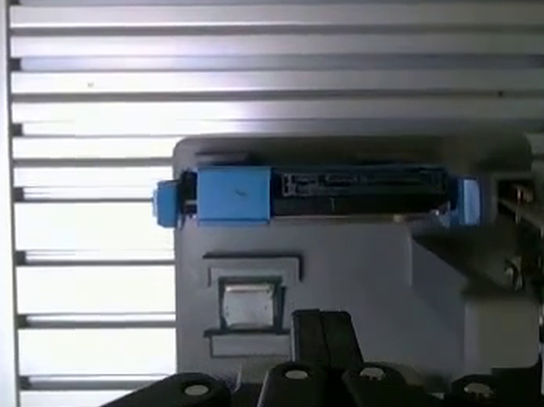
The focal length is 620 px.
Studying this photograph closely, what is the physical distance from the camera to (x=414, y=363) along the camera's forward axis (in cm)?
38.4

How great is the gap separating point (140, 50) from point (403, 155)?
0.565 feet

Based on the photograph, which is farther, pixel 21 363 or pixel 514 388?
pixel 21 363

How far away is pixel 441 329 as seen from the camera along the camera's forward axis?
0.382 meters

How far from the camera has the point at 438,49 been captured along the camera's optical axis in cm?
37.1

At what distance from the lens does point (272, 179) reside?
22.6 centimetres

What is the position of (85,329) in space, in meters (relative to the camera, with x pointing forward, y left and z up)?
(0.390, 0.116, -0.078)

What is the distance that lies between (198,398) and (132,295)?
28.8 centimetres

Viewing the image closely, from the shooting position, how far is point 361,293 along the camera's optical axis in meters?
0.380

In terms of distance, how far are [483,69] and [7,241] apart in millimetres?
310

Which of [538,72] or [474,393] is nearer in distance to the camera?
[474,393]

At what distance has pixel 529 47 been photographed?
0.370 m

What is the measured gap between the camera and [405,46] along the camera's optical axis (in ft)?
1.216

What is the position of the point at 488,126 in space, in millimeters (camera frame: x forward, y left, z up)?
(375, -132, 48)

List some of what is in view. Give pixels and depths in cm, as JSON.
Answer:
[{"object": "grey holder", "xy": [463, 312], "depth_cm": 24.9}, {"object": "hard drive", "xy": [308, 198], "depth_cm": 22.6}]

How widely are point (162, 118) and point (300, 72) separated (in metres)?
0.088

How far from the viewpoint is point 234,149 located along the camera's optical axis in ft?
1.233

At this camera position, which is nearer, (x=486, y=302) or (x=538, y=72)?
(x=486, y=302)
